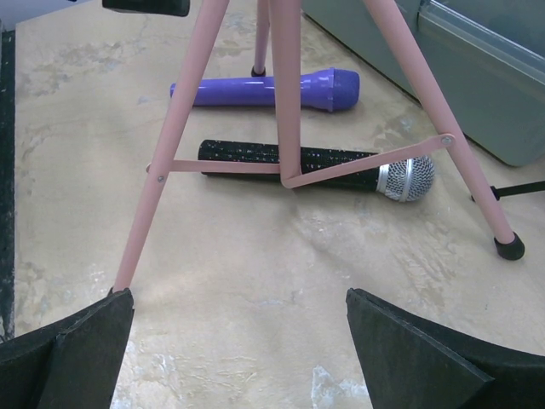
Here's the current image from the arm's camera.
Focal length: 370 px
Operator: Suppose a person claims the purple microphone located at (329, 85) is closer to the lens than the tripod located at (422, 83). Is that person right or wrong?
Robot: wrong
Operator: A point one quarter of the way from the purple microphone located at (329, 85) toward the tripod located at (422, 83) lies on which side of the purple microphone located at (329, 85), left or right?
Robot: right
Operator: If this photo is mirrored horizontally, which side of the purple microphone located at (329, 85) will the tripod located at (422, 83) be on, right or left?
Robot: left
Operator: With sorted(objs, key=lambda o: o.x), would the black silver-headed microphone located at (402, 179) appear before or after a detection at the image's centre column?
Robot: after
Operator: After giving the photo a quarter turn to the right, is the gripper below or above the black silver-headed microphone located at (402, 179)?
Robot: above
